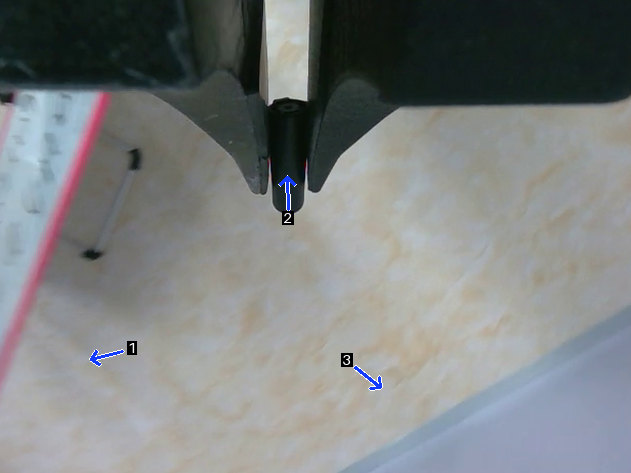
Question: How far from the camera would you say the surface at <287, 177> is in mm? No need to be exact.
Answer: 136 millimeters.

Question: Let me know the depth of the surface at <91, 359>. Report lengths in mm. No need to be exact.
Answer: 589 millimeters.

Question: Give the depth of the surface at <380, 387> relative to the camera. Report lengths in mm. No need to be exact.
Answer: 573 millimeters.

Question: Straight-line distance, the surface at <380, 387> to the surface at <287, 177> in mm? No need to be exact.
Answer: 494 millimeters.

